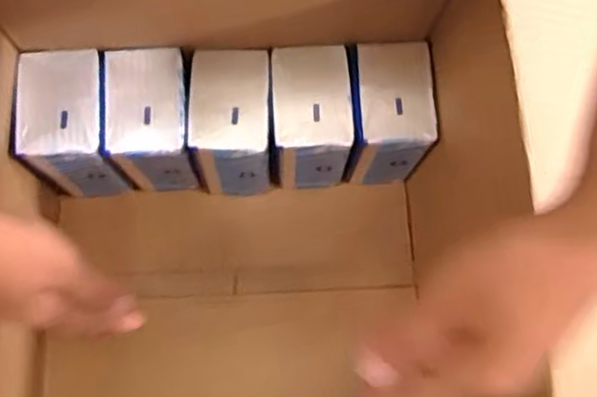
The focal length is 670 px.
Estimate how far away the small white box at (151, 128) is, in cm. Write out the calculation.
Endpoints: (136, 48), (154, 191)
True size ≈ 12.9 cm
Size in pixels = √((154 − 136)² + (191 − 48)²) = 144 px
Distance = focal length × true size / size in pixels = 670 × 12.9 / 144 = 60.0 cm
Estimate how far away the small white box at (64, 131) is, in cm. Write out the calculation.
Endpoints: (43, 50), (79, 196)
True size ≈ 13.1 cm
Size in pixels = √((79 − 43)² + (196 − 50)²) = 150 px
Distance = focal length × true size / size in pixels = 670 × 13.1 / 150 = 58.5 cm
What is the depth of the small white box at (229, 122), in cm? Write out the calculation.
Endpoints: (227, 50), (229, 195)
True size ≈ 13.1 cm
Size in pixels = √((229 − 227)² + (195 − 50)²) = 145 px
Distance = focal length × true size / size in pixels = 670 × 13.1 / 145 = 60.5 cm
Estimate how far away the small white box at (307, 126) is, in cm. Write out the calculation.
Endpoints: (306, 46), (317, 187)
True size ≈ 12.6 cm
Size in pixels = √((317 − 306)² + (187 − 46)²) = 141 px
Distance = focal length × true size / size in pixels = 670 × 12.6 / 141 = 59.9 cm
